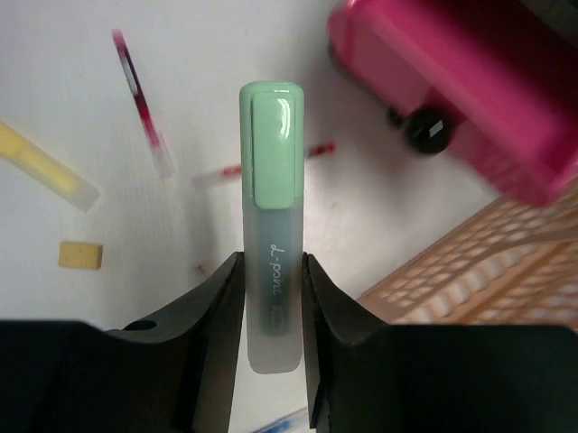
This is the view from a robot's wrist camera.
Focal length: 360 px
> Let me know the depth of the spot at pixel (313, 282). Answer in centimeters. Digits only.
10.8
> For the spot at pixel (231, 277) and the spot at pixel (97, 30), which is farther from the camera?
spot at pixel (97, 30)
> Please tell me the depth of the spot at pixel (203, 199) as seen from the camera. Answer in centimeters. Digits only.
34.1
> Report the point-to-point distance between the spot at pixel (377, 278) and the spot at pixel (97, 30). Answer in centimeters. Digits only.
36.3
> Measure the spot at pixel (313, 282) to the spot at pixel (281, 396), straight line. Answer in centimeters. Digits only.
28.8
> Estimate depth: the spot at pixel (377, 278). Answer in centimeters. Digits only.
36.4
